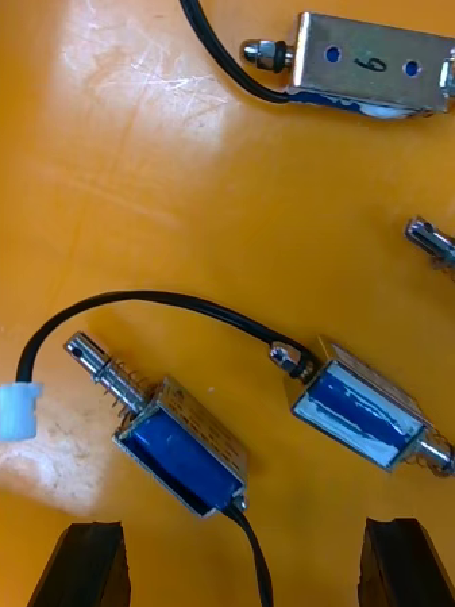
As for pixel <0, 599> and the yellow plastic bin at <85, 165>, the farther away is pixel <0, 599>.
